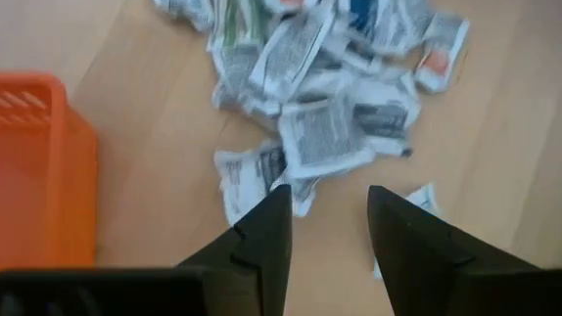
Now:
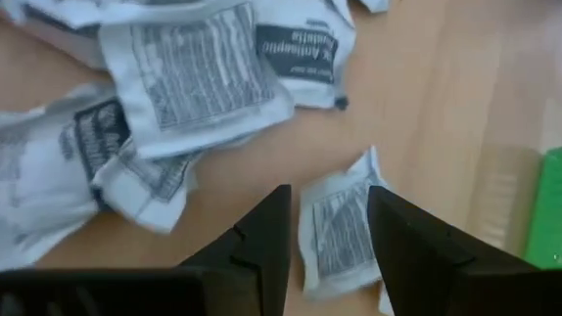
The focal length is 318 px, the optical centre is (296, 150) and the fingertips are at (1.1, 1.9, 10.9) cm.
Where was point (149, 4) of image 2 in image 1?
[301, 102]
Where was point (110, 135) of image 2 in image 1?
[276, 165]
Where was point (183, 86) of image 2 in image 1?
[314, 141]
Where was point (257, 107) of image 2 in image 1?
[352, 153]
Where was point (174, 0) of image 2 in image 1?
[313, 99]
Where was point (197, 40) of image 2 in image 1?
[322, 117]
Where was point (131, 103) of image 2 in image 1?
[288, 150]
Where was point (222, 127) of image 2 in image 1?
[332, 164]
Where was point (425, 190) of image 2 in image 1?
[474, 218]
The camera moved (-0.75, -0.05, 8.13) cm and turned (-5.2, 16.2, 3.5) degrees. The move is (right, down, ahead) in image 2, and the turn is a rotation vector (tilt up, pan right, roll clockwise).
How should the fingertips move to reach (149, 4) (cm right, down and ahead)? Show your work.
In image 1: (301, 102)
Lens distortion: small
Corrected for the turn = (301, 102) rotated by (5.2, -16.2, -3.5) degrees = (204, 72)
Shift in y = 72 - 4 = 68 px
Pixels from centre = 72 - 150 = -78 px
Depth = (focal length * move down - pixels from centre * move ahead) / shift = (318 * (-0.05) - (-78) * 8.13) / 68 = (-15.9 - (-634.14)) / 68 = 618.24 / 68 = 9.1 cm
Right of the camera = (x - centre x) * depth / focal length = (149 - 296) * 9.1 / 318 = -4.2 cm
Down from the camera = (y - centre y) * depth / focal length = (4 - 150) * 9.1 / 318 = -4.2 cm
Offset = (right, down, depth) - fingertips = (-4.2, -4.2, 9.1) - (1.1, 1.9, 10.9) = (-5.3, -6.1, -1.8) cm
If I closed now, would that point be between the fingertips? no
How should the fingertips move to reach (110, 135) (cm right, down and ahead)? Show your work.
In image 1: (276, 165)
Lens distortion: small
Corrected for the turn = (276, 165) rotated by (5.2, -16.2, -3.5) degrees = (182, 140)
Shift in x = 182 - 110 = 72 px
Pixels from centre = 182 - 296 = -114 px
Depth = (focal length * move right - pixels from centre * move ahead) / shift = (318 * (-0.75) - (-114) * 8.13) / 72 = (-238.5 - (-926.82)) / 72 = 688.32 / 72 = 9.6 cm
Right of the camera = (x - centre x) * depth / focal length = (110 - 296) * 9.6 / 318 = -5.6 cm
Down from the camera = (y - centre y) * depth / focal length = (135 - 150) * 9.6 / 318 = -0.5 cm
Offset = (right, down, depth) - fingertips = (-5.6, -0.5, 9.6) - (1.1, 1.9, 10.9) = (-6.7, -2.4, -1.3) cm
If I closed now, would that point be between the fingertips? no
